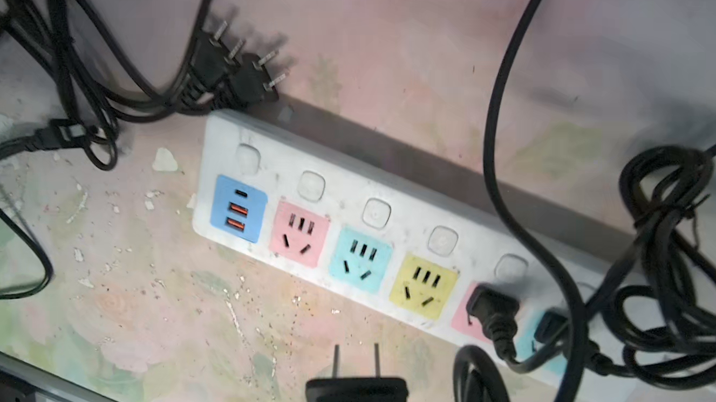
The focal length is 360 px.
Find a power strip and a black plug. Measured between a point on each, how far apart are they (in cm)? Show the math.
Power strip: pixel (294, 205), depth ≈ 22.8 cm
Black plug: pixel (492, 306), depth ≈ 21.1 cm
Gap across the image ≈ 13.0 cm
Depth gap = 22.8 − 21.1 = 1.7 cm
Straight-line distance = √(gap across the image² + depth gap²) = √(13.0² + 1.7²) = 13.1 cm
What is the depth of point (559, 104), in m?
0.207
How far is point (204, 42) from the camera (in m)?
0.228
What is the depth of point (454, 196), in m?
0.236
